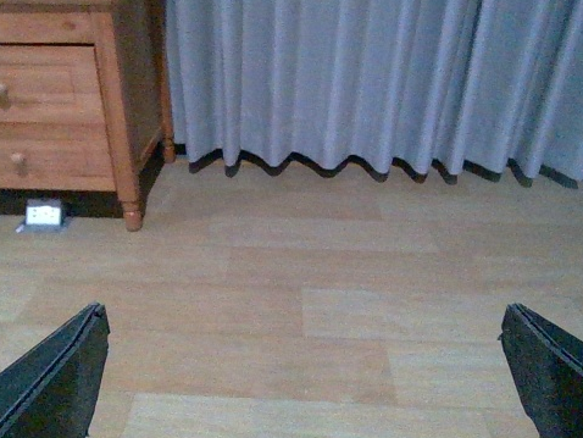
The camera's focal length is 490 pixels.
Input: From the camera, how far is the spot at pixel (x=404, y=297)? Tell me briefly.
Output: 93.6 centimeters from the camera.
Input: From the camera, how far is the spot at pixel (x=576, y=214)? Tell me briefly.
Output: 123.1 centimeters from the camera.
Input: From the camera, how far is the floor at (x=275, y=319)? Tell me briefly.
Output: 86.8 centimeters from the camera.
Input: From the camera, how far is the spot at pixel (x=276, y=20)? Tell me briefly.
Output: 109.0 centimeters from the camera.
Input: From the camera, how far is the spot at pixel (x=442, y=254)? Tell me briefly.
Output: 105.9 centimeters from the camera.
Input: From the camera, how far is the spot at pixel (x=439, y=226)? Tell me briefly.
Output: 115.9 centimeters from the camera.
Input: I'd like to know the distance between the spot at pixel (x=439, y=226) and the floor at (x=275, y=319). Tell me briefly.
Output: 50.1 centimeters or so.
